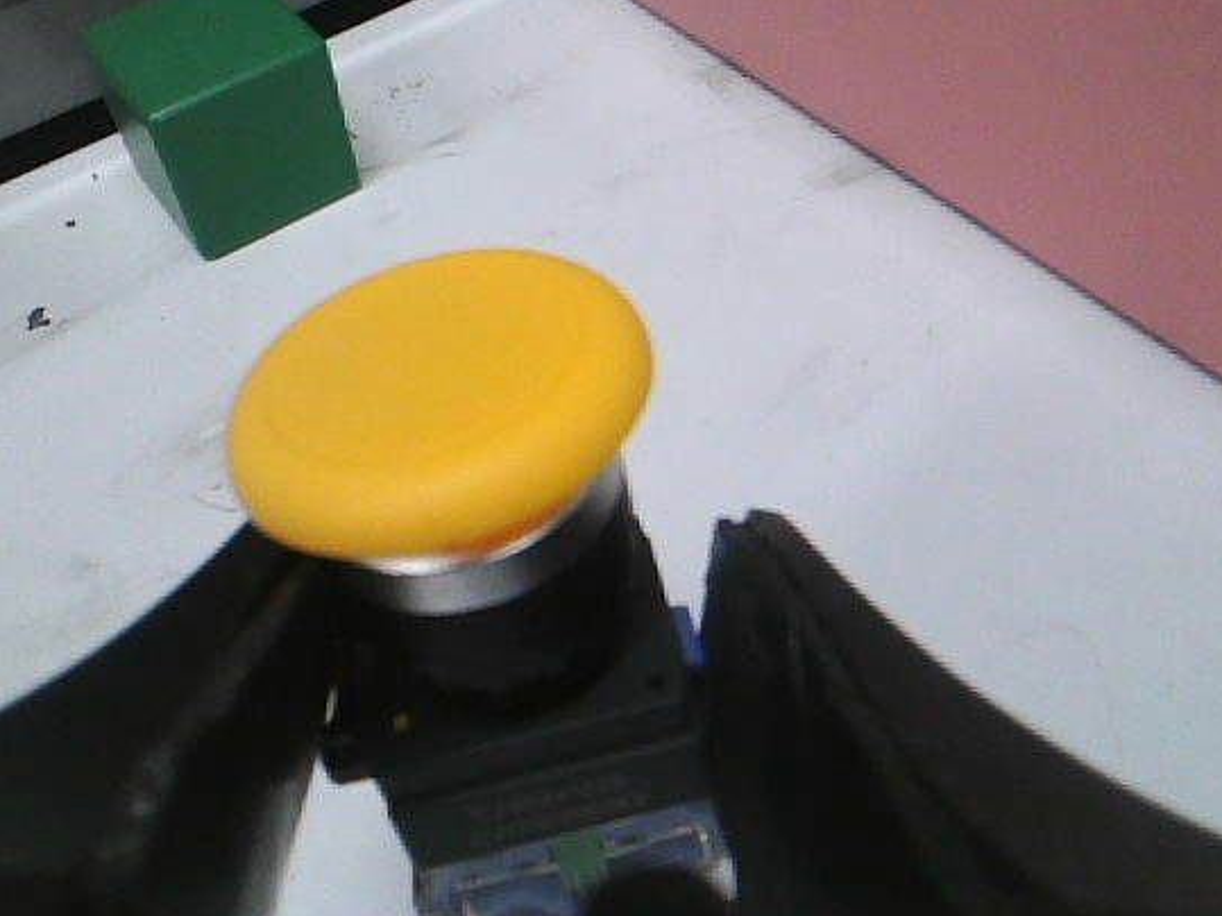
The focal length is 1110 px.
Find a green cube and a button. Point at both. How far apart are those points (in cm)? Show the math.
Green cube: at (216, 80), depth ≈ 26.9 cm
Button: at (438, 409), depth ≈ 9.6 cm
Difference across the image ≈ 9.6 cm
Depth difference = 26.9 - 9.6 = 17.3 cm
Straight-line distance = sqrt(difference across the image^2 + depth difference^2) = sqrt(9.6^2 + 17.3^2) = 19.8 cm
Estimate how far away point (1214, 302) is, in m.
0.237
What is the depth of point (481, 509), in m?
0.090
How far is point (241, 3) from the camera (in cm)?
28.9
